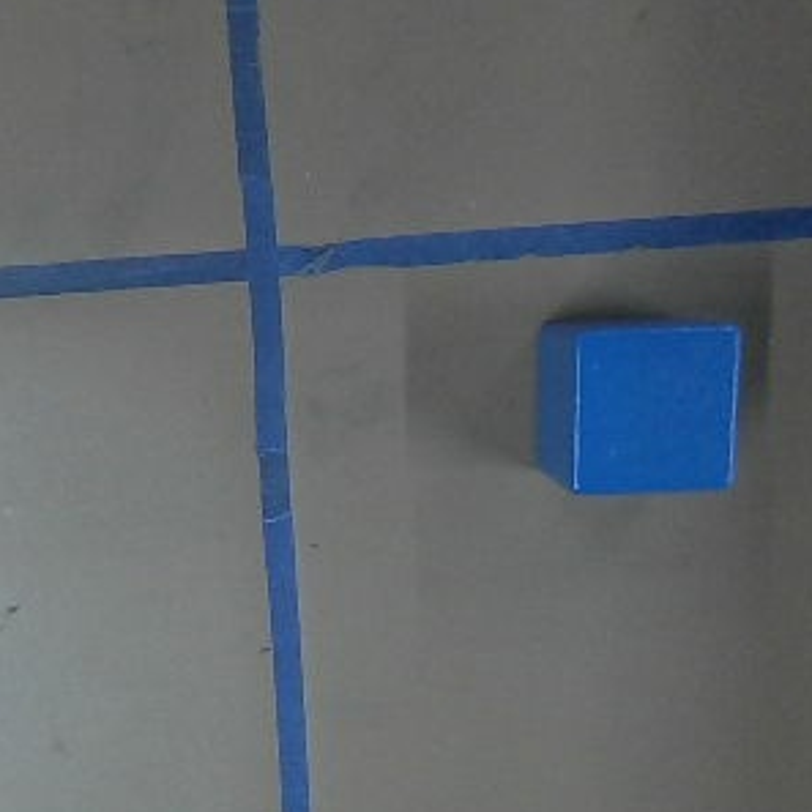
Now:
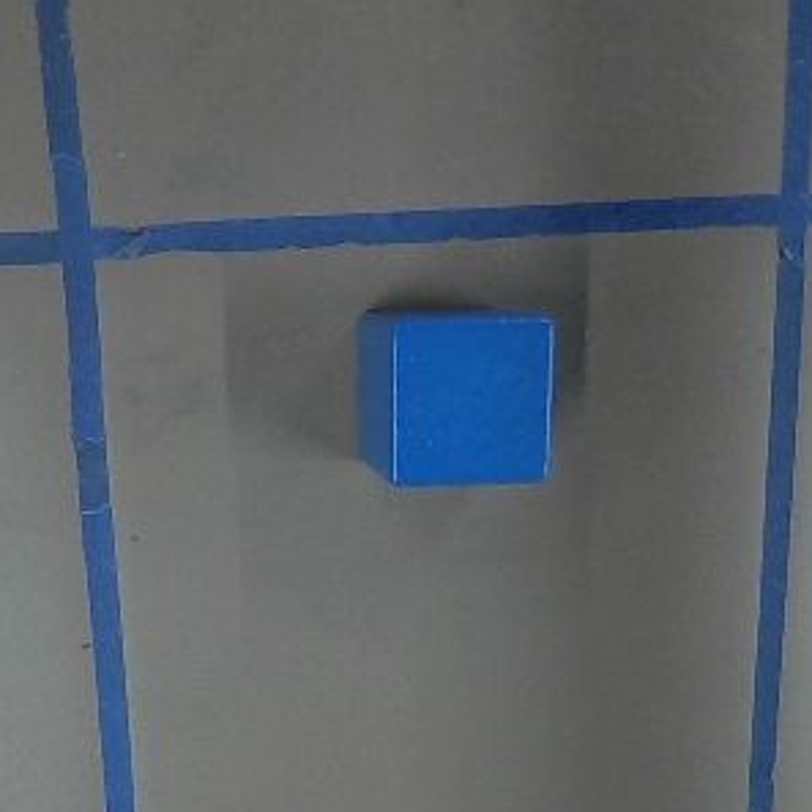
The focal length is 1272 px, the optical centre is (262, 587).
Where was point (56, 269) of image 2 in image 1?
[243, 286]
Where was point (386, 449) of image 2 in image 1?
[565, 457]
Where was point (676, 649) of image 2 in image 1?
out of view
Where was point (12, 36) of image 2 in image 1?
[204, 65]
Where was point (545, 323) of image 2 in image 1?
[731, 332]
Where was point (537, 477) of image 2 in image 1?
[719, 484]
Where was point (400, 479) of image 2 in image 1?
[579, 487]
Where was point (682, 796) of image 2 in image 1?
out of view
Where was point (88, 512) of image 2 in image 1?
[270, 520]
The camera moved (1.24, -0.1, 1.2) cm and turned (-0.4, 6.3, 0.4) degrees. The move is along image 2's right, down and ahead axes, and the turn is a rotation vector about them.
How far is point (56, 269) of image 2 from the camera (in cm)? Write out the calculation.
Same point in image 1: (243, 286)
Lens distortion: small
Without the rotation = (243, 286) rotated by (0.4, -6.3, -0.4) degrees = (100, 275)
Shift in x = 100 − 56 = 44 px
Pixels from centre = 100 − 262 = -162 px
Depth = (focal length × move right − pixels from centre × move ahead) ÷ shift = (1272 × 1.24 − (-162) × 1.2) ÷ 44 = (1577.28 − (-194.4)) ÷ 44 = 1771.68 ÷ 44 = 40.3 cm
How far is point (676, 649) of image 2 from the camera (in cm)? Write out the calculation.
Same point in image 1: out of view, so can't triangulate
Depth by eye ≈ 45.7 cm
